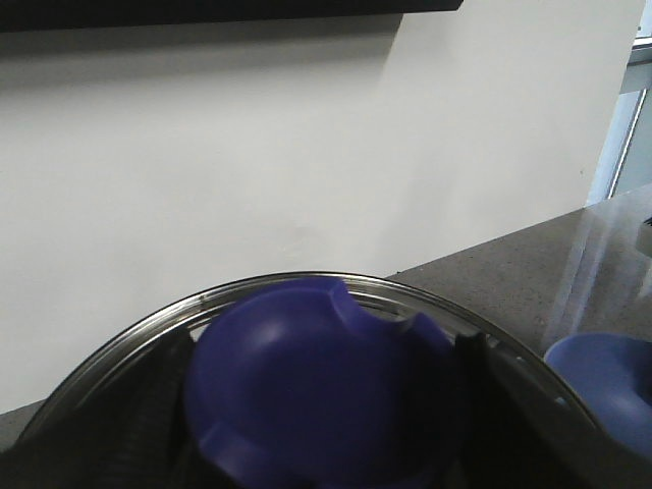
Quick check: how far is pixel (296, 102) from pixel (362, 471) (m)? 0.362
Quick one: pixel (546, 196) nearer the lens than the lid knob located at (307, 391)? No
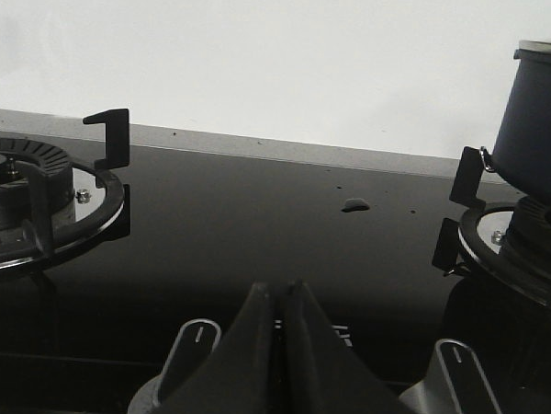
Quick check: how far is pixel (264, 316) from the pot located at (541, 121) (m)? 0.254
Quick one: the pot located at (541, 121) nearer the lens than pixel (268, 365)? No
